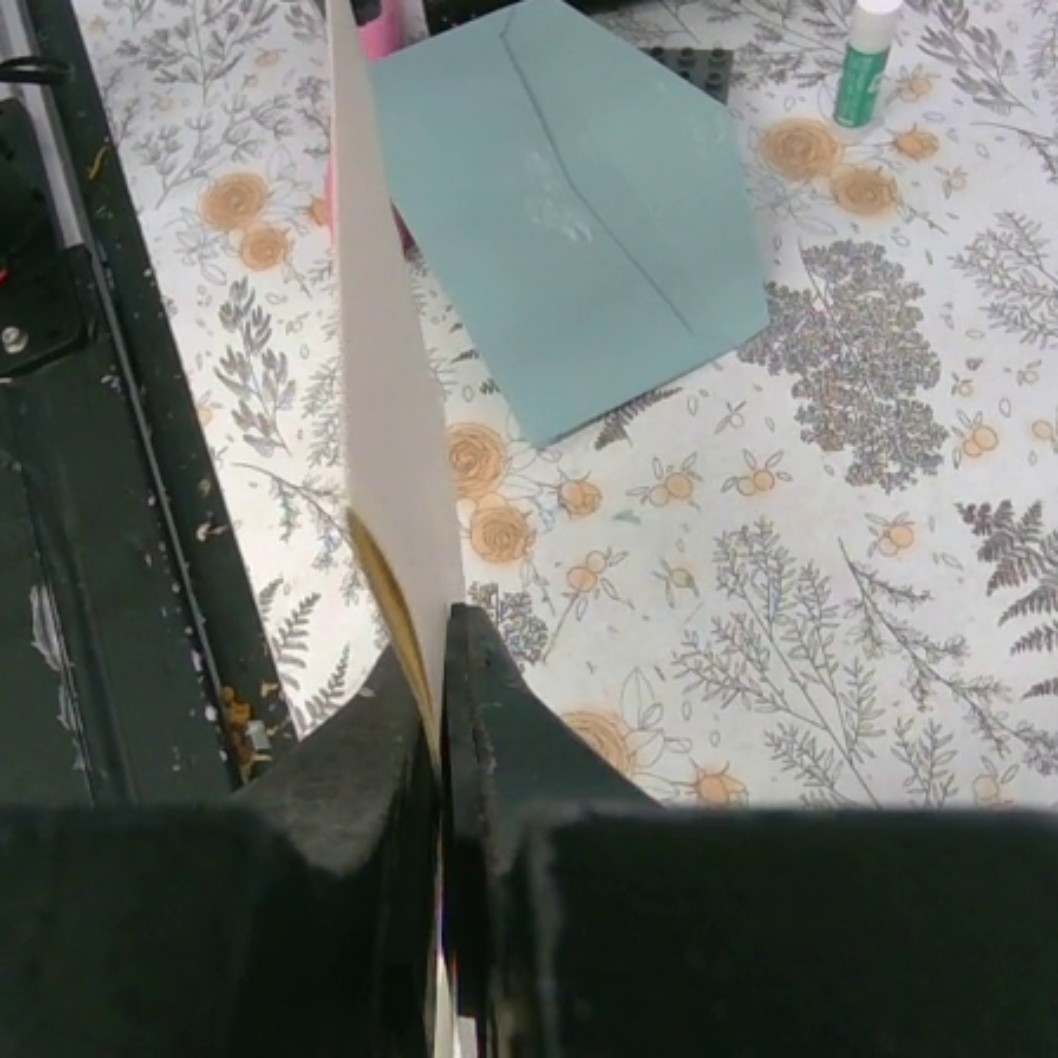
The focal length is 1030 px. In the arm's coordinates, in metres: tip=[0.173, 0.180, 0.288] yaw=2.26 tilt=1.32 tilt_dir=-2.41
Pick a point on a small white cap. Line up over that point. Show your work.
Small white cap: at (879, 5)
Where the gripper would land: (581, 848)
Error right in the picture ≈ 0.156 m
Error up in the picture ≈ 0.339 m
Picture right, in the arm's axes = (cos(yaw), sin(yaw)) = (cos(2.26), sin(2.26)) = (-0.636, 0.772)
Picture up, in the arm's axes = (-sin(yaw), cos(yaw)) = (-0.772, -0.636)
Move = error right × picture right + error up × picture up = 0.156 × (-0.636, 0.772) + 0.339 × (-0.772, -0.636) = (-0.361, -0.095) m
New position = tip + move = (0.173, 0.180) + (-0.361, -0.095) = (-0.188, 0.085) m
Distance to move = √((-0.361)² + (-0.095)²) = 0.373 m
Lined up before moving (within 0.02 m)? 0.373 ≥ 0.02, so no
